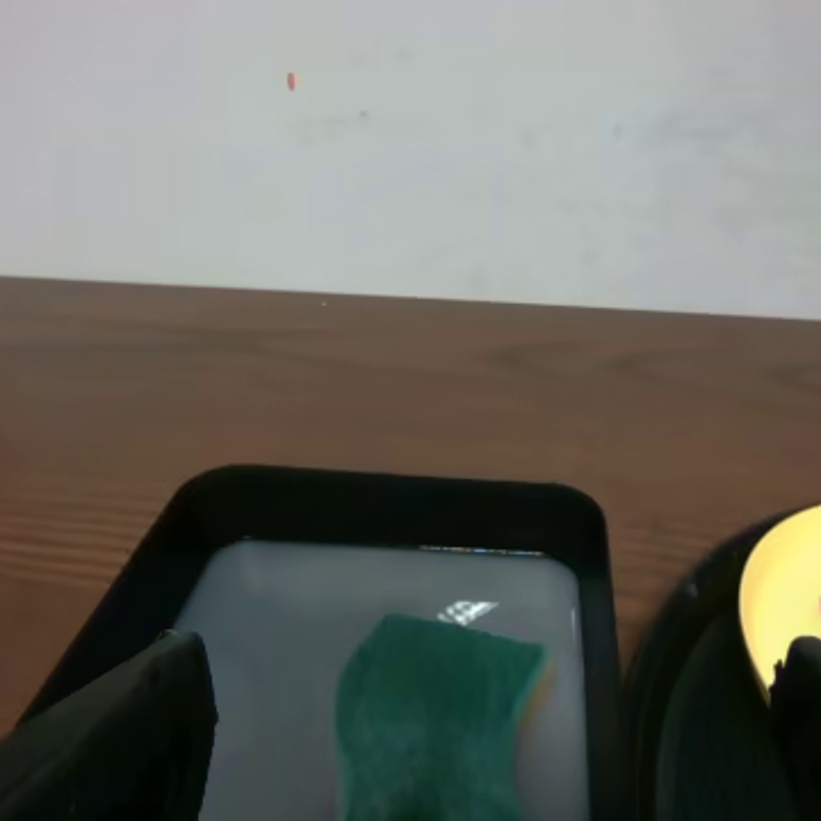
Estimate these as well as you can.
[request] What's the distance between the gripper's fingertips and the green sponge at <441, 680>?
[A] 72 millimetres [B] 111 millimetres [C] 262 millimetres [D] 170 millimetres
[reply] D
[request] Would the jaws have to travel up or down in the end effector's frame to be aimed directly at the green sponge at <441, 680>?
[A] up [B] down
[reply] B
